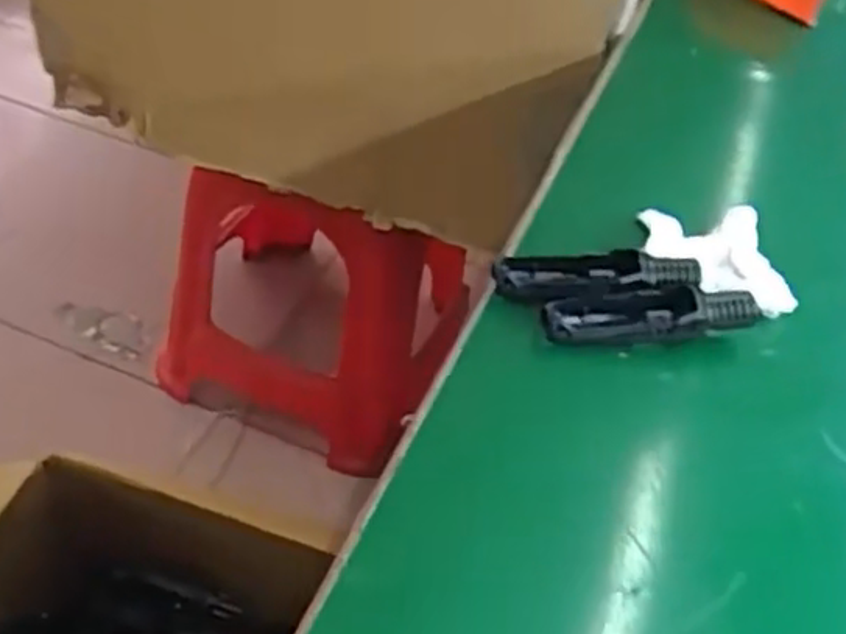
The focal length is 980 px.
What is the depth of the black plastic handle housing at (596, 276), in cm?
58.6
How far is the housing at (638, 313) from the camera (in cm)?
56.5
